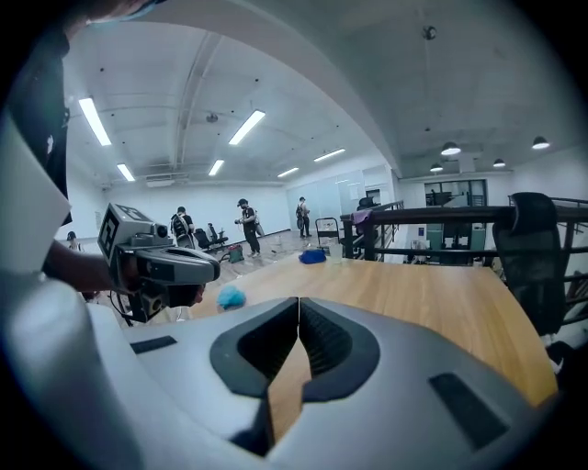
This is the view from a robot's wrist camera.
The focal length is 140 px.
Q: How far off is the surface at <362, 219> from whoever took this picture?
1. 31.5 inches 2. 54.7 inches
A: 1. 31.5 inches
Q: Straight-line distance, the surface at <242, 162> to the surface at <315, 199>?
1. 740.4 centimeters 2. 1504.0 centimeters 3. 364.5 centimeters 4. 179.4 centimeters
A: 3. 364.5 centimeters
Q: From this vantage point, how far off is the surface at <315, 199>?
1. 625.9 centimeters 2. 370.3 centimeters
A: 1. 625.9 centimeters
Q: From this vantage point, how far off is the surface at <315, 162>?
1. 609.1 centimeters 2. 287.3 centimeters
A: 1. 609.1 centimeters
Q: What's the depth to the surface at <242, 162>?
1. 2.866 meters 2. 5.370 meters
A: 2. 5.370 meters
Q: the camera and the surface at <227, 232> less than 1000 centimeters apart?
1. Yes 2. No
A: 1. Yes
